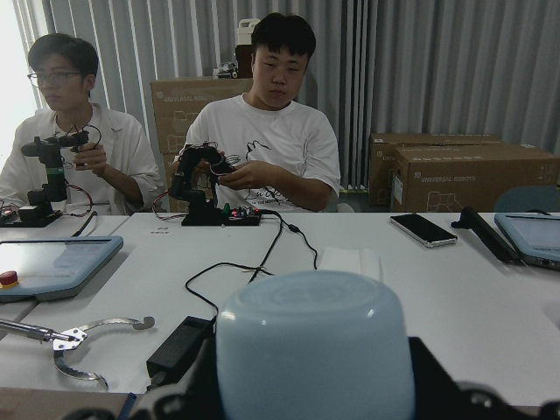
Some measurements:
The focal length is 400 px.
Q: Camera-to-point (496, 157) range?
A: Estimated at 2.39m.
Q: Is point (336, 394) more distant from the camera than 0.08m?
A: Yes
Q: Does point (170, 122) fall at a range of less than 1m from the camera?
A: No
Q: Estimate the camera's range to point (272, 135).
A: Its depth is about 1.34m.
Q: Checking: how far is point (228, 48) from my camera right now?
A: The depth is 2.87m.
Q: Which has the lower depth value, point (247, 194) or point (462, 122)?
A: Point (247, 194) sits closer.
